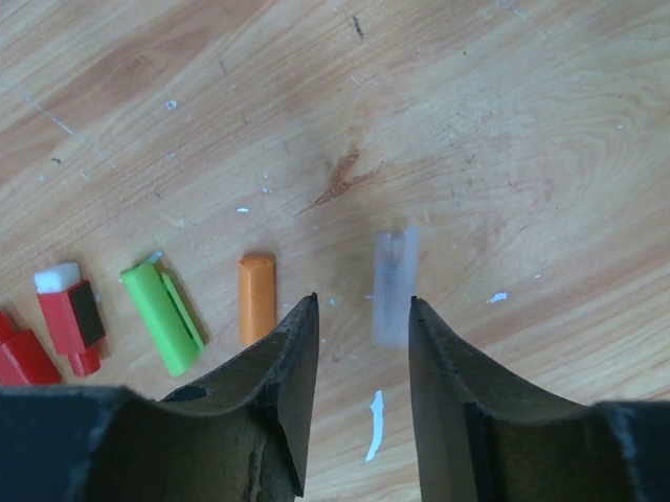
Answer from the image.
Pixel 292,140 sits 15.1 centimetres from the camera.
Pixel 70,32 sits 14.7 centimetres from the camera.
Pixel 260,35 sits 14.3 centimetres from the camera.
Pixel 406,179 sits 15.1 centimetres from the camera.
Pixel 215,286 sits 16.7 centimetres from the camera.
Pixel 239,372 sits 8.7 centimetres from the camera.
